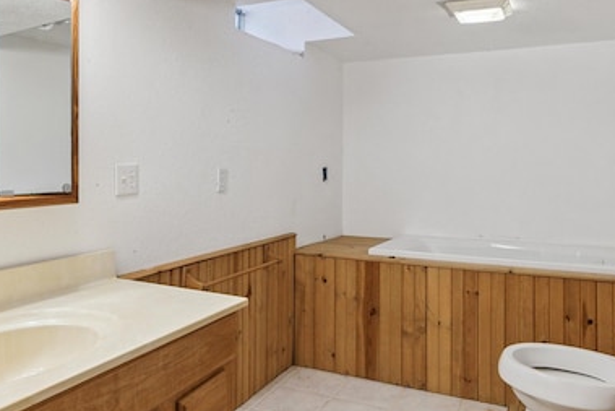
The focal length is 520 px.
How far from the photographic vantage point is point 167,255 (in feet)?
6.97

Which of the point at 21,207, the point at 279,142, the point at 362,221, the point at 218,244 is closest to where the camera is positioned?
the point at 21,207

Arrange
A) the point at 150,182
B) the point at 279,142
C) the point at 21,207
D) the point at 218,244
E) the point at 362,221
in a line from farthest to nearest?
the point at 362,221, the point at 279,142, the point at 218,244, the point at 150,182, the point at 21,207

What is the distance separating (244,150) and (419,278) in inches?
47.6

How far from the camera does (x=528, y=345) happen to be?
7.79 feet

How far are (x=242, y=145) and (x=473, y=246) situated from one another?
181 centimetres

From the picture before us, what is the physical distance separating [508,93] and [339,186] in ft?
4.38

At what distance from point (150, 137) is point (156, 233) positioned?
384mm

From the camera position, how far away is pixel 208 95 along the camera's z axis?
234 cm

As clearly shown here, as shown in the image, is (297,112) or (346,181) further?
(346,181)

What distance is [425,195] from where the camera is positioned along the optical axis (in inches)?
149

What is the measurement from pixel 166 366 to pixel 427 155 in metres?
2.86

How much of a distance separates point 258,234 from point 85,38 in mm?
1420

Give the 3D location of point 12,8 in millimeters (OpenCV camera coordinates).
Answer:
(-882, -585, 1450)

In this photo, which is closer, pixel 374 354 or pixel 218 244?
pixel 218 244

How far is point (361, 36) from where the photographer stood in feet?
10.2

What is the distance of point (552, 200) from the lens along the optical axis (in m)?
3.49

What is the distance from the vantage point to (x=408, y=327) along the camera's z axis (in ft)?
9.83

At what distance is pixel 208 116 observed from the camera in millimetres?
2346

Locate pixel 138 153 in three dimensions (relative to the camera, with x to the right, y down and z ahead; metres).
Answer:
(-0.65, -0.20, 1.95)

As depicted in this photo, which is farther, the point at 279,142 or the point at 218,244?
the point at 279,142

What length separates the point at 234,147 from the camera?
2.55m

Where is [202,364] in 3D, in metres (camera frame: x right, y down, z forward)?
(-0.29, 0.43, 1.43)
